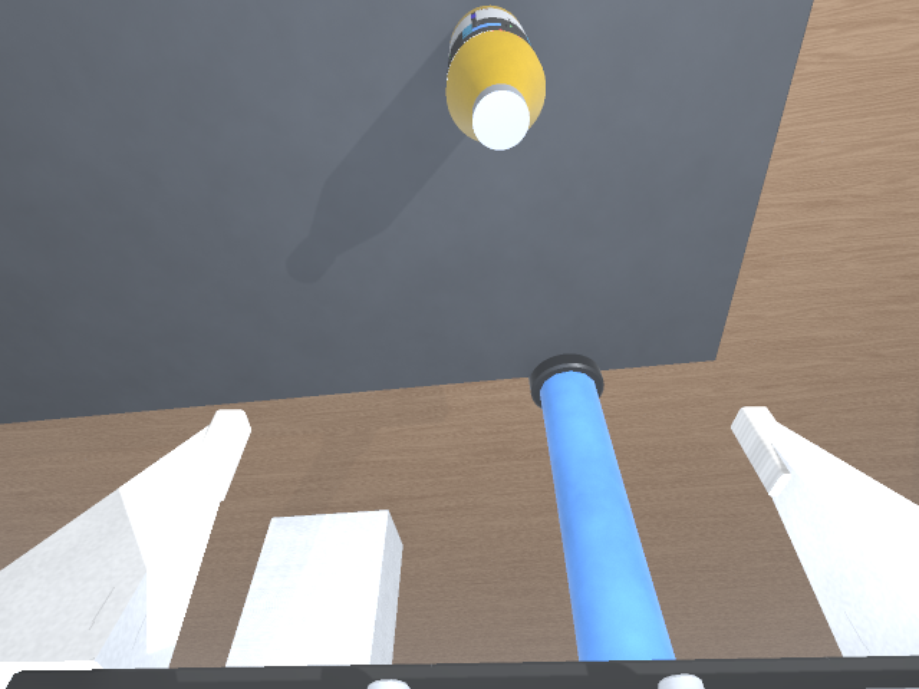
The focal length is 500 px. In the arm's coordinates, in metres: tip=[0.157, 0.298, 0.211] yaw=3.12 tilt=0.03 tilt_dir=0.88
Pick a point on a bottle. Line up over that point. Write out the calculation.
Bottle: pixel (493, 71)
Going straight down, the gripper lands at: (475, 122)
Gap right in the image ≈ 0.010 m
Gap up in the image ≈ 0.018 m
Image right, in the arm's axes = (cos(yaw), sin(yaw)) = (cos(3.12), sin(3.12)) = (-1.000, 0.022)
Image up, in the arm's axes = (-sin(yaw), cos(yaw)) = (-0.022, -1.000)
Move = gap right · image right + gap up · image up = 0.010 · (-1.000, 0.022) + 0.018 · (-0.022, -1.000) = (-0.010, -0.018) m
New position = tip + move = (0.157, 0.298) + (-0.010, -0.018) = (0.147, 0.280) m
Length of the move = √((-0.010)² + (-0.018)²) = 0.021 m
Already lined up (within 0.02 m)? 0.021 ≥ 0.02, so no
